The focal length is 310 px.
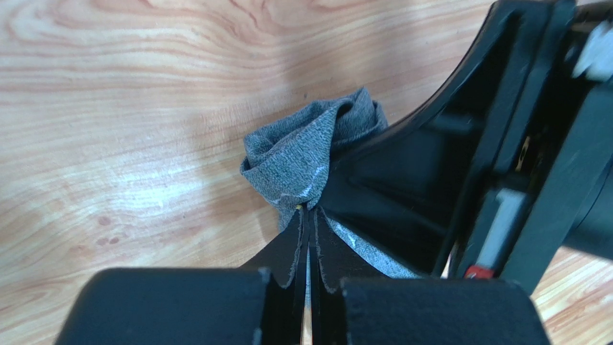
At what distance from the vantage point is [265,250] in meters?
0.093

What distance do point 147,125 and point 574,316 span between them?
385mm

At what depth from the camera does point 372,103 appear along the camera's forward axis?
16.3 cm

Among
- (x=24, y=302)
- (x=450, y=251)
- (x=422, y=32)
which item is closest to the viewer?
(x=450, y=251)

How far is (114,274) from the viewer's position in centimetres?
3.3

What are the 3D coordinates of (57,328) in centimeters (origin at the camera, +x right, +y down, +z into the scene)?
(-13.0, 7.9, 15.8)

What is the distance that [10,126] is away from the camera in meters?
0.138

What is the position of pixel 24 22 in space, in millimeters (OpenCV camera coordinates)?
(-124, -66, 134)

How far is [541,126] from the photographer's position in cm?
8.9

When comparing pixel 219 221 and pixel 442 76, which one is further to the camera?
pixel 442 76

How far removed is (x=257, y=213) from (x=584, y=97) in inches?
5.84

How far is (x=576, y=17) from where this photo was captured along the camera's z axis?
0.273 ft

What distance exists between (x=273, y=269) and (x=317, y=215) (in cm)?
5.6

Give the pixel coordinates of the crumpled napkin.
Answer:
(305, 154)

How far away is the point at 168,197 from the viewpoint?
6.43 inches

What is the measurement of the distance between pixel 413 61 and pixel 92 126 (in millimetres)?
180

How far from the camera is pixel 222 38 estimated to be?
6.22 inches

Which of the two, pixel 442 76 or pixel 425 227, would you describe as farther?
pixel 442 76
